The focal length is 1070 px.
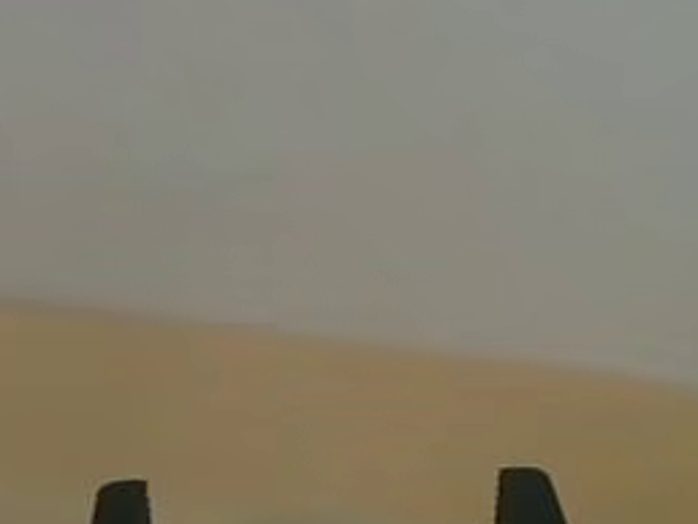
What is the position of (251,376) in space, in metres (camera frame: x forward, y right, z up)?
(0.340, -0.032, -0.036)

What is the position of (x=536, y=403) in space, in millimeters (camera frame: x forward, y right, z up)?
(350, 60, -46)

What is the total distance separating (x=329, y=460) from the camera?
0.355 meters

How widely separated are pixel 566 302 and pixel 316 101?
0.104 meters

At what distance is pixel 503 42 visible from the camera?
0.291 meters

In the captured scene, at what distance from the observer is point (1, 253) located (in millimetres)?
325

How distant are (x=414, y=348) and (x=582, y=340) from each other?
0.176 ft

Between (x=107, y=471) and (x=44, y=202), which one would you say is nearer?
(x=44, y=202)

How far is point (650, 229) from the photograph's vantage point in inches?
12.84

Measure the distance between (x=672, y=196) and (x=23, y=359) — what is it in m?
0.202

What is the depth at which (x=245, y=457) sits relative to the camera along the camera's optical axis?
35.2 centimetres

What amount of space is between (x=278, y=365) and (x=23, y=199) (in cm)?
9.4

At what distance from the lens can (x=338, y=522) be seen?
1.189 feet

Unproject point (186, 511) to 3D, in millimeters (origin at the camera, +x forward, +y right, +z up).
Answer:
(356, -55, -84)

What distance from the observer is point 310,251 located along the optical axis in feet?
1.075

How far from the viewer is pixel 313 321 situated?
340mm

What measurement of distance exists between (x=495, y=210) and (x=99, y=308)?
0.416 ft

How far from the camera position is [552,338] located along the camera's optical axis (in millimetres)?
347

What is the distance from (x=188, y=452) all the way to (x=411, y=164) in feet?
0.395
